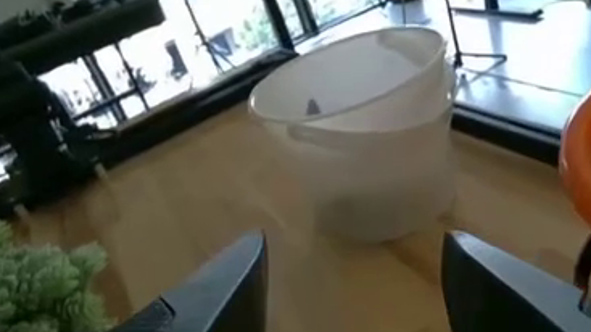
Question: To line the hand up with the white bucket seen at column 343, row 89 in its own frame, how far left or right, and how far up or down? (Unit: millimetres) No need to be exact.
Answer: right: 14 millimeters, down: 43 millimeters

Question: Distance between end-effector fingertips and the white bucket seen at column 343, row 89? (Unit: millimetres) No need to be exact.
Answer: 349 millimeters

